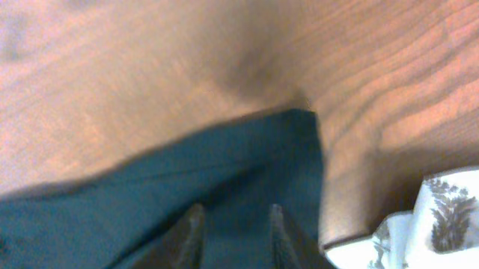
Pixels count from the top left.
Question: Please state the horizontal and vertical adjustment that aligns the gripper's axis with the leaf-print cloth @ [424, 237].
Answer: 4.4 inches to the right and 1.8 inches down.

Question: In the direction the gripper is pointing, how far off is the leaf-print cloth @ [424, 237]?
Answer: 1.3 inches.

